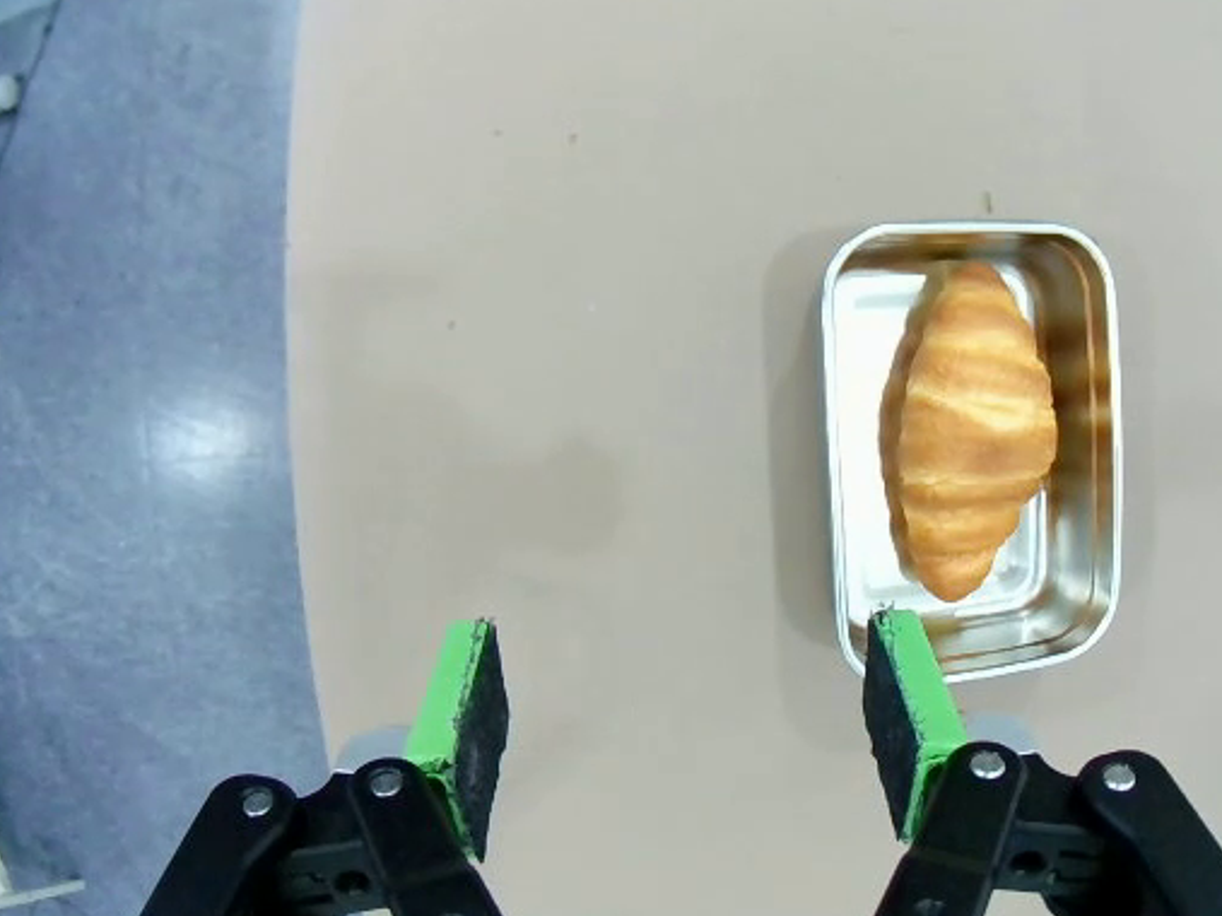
Question: With respect to the container at (1042, 606), does the croissant appear down or up in the frame?
Answer: up

Question: Do you think the croissant is narrow enough for the gripper fingers if they open to 15 centimetres? Answer yes or no.
Answer: Yes.

Question: Camera stays still; the container at (1042, 606) moves. Right or left to be horizontally centred?
Answer: left

Question: Say right or left: which way should the croissant move to be centred horizontally in this photo?
Answer: left

